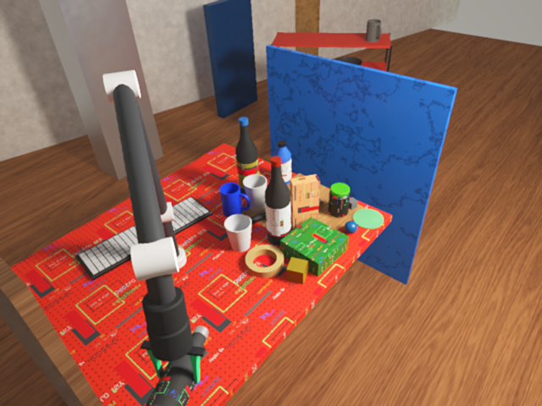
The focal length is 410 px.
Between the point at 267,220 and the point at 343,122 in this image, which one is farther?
the point at 343,122

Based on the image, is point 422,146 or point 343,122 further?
point 343,122

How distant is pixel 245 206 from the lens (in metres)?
1.458

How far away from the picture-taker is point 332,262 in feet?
4.013

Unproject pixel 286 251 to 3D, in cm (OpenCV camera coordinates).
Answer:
(4.7, 14.7, 123.9)

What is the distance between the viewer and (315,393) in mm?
1585

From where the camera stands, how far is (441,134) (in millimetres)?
1473

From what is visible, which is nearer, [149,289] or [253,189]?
[149,289]

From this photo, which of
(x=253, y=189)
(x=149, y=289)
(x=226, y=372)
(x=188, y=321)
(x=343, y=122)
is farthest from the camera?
(x=343, y=122)

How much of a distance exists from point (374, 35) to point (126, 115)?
1.858 meters

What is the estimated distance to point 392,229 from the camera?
73.10 inches

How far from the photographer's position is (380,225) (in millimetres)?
1347

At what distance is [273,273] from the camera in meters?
1.193

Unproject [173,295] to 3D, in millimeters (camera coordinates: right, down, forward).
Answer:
(-149, 142, 625)

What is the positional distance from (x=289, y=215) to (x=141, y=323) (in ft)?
1.690

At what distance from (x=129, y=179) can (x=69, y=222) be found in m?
2.052

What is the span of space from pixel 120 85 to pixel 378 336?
1.481m

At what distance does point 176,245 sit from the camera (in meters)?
1.208

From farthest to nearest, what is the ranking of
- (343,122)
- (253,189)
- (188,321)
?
1. (343,122)
2. (253,189)
3. (188,321)

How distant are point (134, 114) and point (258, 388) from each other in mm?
1261

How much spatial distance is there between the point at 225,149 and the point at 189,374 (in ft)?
3.933

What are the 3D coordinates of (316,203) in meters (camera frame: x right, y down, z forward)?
(0.144, 0.001, 1.299)

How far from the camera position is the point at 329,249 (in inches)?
47.10
